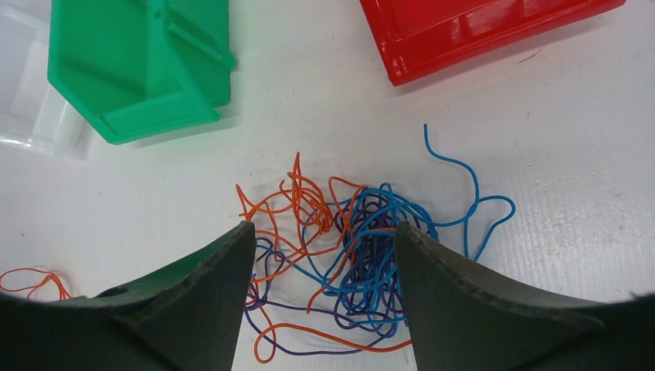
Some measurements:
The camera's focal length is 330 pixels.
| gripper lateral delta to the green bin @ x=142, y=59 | Left 7.1 inches |
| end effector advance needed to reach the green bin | 8.7 inches |
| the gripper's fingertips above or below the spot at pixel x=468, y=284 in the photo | Above |
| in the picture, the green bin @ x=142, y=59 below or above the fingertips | Above |
